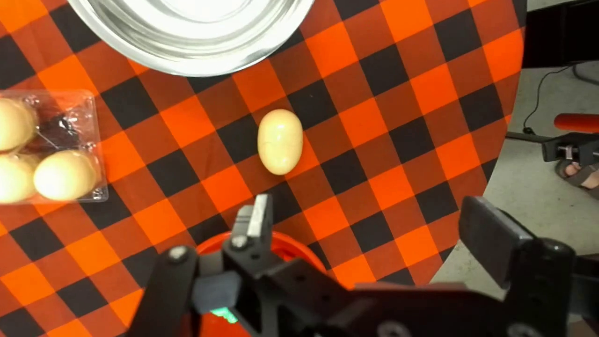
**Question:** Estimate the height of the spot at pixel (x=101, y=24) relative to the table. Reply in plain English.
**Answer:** Its height is 0.083 m.

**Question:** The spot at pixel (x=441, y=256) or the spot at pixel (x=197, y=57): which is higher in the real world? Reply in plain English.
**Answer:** It's the spot at pixel (x=197, y=57).

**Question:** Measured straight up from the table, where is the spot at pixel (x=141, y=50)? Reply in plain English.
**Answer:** It's 0.080 m up.

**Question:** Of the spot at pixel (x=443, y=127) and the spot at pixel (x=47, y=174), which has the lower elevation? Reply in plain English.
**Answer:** The spot at pixel (x=443, y=127) is lower.

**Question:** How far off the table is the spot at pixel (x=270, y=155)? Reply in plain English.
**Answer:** Its height is 0.042 m.

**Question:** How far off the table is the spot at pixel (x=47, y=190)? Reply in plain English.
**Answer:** It's 0.063 m up.

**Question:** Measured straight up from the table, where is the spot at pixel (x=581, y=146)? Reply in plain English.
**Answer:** Its height is 0.058 m.

